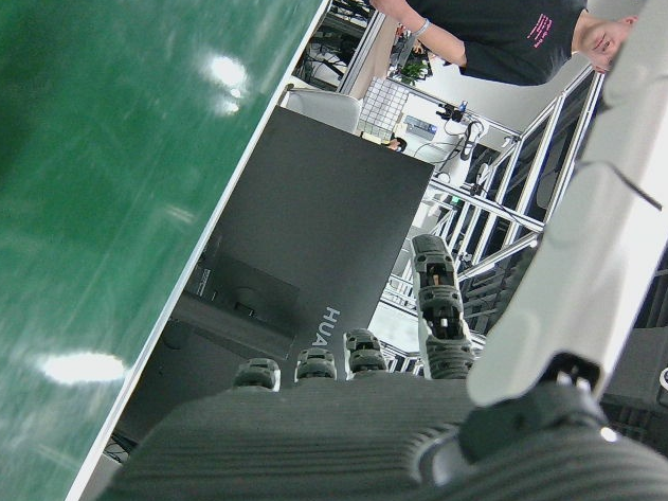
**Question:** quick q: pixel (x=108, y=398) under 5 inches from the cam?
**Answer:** No.

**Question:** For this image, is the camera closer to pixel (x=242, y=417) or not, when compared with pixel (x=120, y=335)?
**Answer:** Yes.

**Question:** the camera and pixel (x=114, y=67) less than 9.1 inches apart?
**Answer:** Yes.

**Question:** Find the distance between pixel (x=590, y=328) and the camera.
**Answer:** 2.6 inches.

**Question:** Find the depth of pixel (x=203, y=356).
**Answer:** 26.7 inches.

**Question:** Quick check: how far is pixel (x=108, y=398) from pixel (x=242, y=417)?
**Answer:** 7.7 inches.

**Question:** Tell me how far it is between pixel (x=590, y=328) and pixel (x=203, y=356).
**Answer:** 26.1 inches.

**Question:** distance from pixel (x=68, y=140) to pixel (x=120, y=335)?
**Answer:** 5.1 inches.

